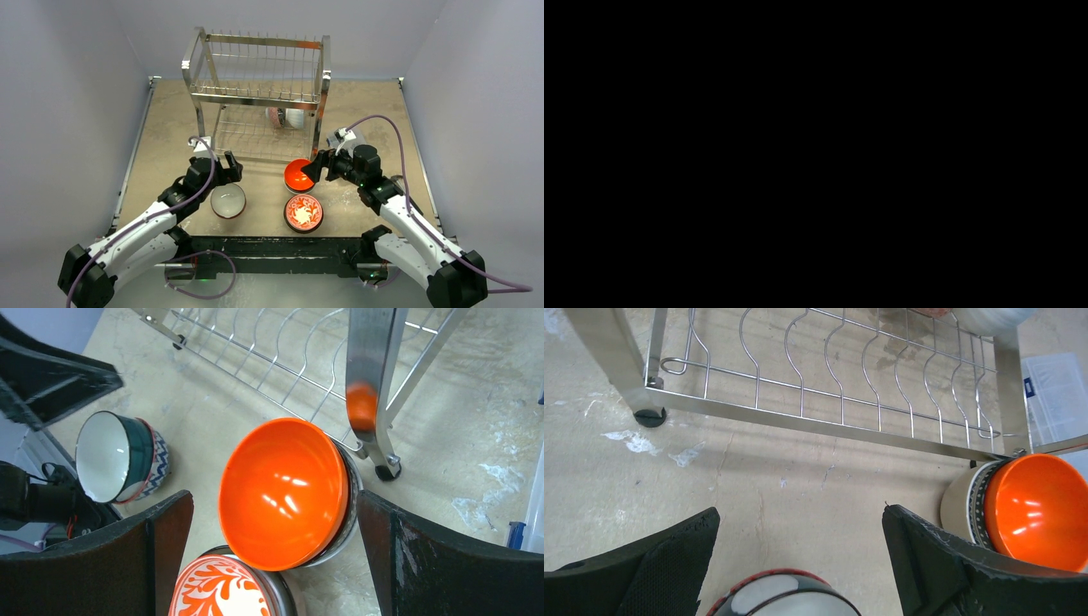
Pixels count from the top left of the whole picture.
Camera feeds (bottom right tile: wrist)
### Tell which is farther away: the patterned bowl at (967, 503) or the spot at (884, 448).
The spot at (884, 448)

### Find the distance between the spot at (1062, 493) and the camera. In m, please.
0.27 m

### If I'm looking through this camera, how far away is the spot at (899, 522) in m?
0.13 m

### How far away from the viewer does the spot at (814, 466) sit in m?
0.28 m

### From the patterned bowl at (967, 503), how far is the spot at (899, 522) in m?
0.17 m

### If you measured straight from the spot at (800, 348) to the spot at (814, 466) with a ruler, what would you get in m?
0.13 m

